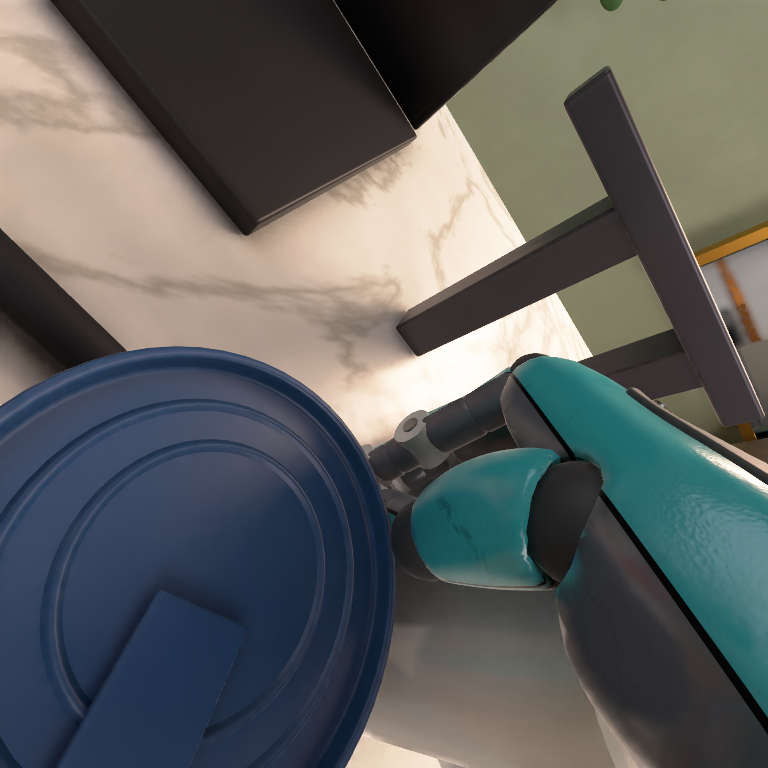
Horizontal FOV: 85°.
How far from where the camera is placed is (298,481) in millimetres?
74

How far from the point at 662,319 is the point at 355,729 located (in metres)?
1.75

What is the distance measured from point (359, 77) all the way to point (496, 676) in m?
0.36

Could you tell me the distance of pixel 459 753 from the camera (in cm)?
9.6

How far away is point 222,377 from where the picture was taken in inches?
2.76

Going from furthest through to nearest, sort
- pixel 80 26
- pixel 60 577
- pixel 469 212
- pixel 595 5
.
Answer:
pixel 595 5
pixel 469 212
pixel 80 26
pixel 60 577

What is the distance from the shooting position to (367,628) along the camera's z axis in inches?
2.95

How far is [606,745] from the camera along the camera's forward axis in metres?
0.07

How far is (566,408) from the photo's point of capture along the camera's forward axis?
0.07m

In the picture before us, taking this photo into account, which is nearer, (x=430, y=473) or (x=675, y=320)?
(x=430, y=473)

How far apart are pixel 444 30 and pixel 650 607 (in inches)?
15.14

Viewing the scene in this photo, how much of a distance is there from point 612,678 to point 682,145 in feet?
5.16

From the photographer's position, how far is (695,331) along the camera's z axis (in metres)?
0.19

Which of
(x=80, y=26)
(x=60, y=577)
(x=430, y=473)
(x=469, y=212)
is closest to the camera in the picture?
(x=60, y=577)

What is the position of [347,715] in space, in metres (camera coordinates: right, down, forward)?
(-0.006, 0.053, 0.066)

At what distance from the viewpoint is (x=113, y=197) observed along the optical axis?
0.16 meters

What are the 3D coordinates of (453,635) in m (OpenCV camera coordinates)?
(0.015, 0.054, 0.090)

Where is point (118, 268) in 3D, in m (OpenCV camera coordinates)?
(-0.095, -0.042, 0.150)

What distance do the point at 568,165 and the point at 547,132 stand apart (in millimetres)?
120

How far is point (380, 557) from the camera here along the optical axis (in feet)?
0.26

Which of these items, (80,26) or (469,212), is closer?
(80,26)

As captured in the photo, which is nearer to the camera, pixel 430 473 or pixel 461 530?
pixel 461 530

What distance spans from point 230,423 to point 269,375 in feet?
0.04
